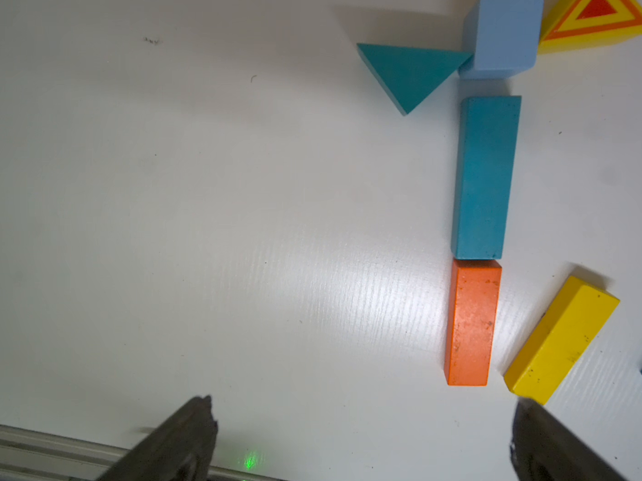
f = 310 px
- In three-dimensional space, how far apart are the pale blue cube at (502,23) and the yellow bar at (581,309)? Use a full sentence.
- A string stretched from the pale blue cube at (502,23) to the yellow bar at (581,309) would measure 17.1 cm.
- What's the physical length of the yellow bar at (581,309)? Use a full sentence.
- The maximum extent of the yellow bar at (581,309) is roughly 9.0 cm.
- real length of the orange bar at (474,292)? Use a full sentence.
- A ruler laid along the orange bar at (474,292) would read about 9.1 cm.
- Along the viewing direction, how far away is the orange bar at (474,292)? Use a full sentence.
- The picture puts the orange bar at (474,292) at a depth of 20.3 cm.
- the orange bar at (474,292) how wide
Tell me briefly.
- For the orange bar at (474,292), the width is 3.1 cm.
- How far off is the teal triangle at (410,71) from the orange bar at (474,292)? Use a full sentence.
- A straight line from the orange bar at (474,292) to the teal triangle at (410,71) would be 13.2 cm long.
